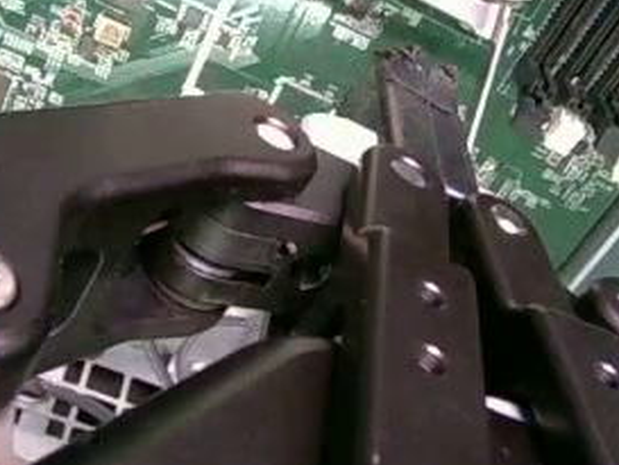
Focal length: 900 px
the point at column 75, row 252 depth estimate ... 96 mm
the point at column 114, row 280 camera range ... 108 mm
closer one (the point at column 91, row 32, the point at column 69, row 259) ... the point at column 69, row 259
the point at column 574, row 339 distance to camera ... 100 mm
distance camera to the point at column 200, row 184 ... 102 mm
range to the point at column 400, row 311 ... 89 mm
